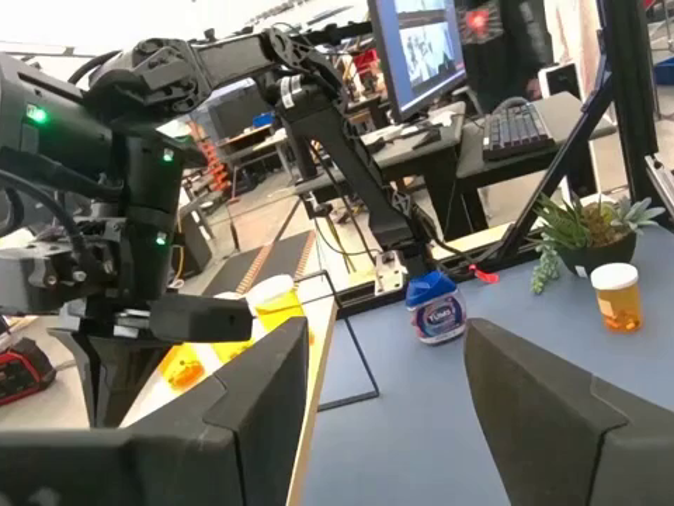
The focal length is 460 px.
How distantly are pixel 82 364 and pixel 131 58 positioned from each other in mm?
211

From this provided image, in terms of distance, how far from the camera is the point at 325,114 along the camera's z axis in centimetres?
54.9

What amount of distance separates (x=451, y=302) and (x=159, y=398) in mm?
361

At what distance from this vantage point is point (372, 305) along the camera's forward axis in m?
0.769

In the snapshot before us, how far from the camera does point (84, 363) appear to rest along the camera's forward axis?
1.019ft

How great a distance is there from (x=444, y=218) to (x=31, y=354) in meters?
3.360

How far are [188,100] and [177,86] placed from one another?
14 mm

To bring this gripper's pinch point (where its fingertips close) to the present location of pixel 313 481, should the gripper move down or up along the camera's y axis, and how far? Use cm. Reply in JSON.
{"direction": "down", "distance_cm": 22.1}

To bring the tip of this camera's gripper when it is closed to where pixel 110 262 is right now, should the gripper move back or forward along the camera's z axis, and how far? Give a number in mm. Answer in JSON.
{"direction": "forward", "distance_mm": 172}

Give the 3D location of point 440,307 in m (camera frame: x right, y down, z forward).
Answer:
(0.135, 0.070, 0.588)

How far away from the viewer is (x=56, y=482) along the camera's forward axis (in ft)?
0.116

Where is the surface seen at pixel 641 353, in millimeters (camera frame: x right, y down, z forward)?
(315, 104, 459)

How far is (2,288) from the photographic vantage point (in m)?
0.252

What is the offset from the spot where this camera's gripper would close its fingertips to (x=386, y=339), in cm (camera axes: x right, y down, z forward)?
(6.1, 10.7, 55.8)

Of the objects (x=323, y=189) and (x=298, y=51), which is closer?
(x=298, y=51)

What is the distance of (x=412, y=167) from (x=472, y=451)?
77.8cm

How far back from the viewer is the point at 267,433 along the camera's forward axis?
6.9cm

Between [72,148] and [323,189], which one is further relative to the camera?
[323,189]

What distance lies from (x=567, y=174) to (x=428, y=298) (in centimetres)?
34.2

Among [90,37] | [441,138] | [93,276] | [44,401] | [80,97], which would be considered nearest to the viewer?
[93,276]

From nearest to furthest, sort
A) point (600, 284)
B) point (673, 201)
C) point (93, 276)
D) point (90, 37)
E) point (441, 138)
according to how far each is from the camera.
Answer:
point (93, 276) < point (600, 284) < point (673, 201) < point (441, 138) < point (90, 37)

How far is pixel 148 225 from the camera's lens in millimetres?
310

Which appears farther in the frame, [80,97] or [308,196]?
[308,196]

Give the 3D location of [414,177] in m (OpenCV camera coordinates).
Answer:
(0.196, -0.188, 1.138)

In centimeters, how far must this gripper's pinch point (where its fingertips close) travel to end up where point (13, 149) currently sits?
24.3

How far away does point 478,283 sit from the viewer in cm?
71.0

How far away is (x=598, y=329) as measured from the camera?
20.22 inches
